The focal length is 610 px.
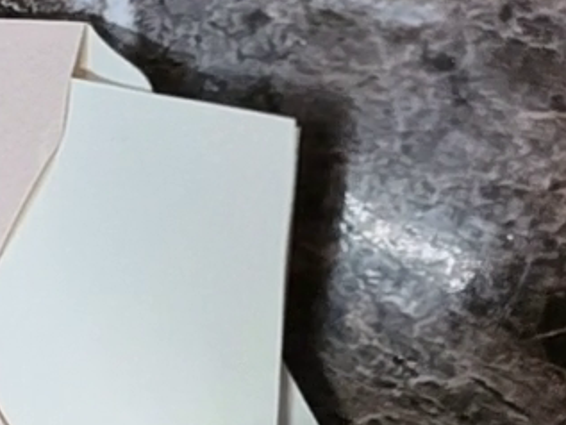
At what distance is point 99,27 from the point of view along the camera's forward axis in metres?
0.09

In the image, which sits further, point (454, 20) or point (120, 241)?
point (120, 241)

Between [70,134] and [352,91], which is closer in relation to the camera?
[352,91]

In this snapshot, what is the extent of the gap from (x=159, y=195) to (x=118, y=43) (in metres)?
0.03

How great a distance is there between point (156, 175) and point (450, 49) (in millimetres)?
46

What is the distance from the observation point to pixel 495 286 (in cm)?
6.9

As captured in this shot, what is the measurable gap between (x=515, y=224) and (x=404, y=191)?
0.01 metres

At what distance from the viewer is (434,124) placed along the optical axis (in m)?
0.07

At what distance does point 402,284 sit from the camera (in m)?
0.07

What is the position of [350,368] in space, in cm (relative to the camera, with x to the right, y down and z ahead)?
(1.0, 2.2, 8.3)

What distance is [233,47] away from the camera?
0.08 metres

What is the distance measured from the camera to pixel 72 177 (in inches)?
3.92

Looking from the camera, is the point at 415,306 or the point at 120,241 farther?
the point at 120,241

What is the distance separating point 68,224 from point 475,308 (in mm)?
70

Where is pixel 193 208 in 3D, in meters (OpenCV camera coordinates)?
(-0.013, -0.001, 0.086)

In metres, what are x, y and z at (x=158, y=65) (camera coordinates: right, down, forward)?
(-0.018, -0.022, 0.087)

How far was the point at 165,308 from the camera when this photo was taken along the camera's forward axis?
3.73 inches

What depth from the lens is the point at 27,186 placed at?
4.25 inches

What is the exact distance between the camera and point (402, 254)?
74 mm

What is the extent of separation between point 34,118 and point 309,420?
0.228 ft
